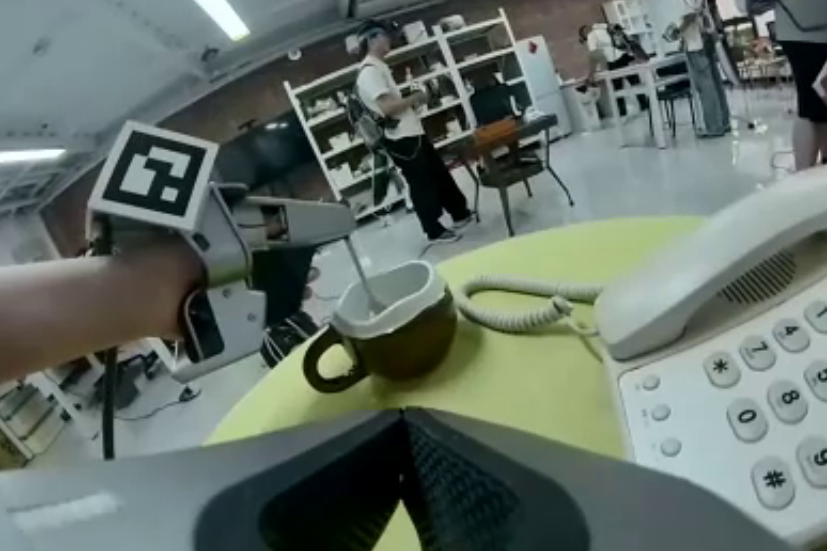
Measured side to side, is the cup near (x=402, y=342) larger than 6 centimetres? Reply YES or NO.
YES
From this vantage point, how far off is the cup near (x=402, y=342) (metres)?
Looks like 0.224 metres.
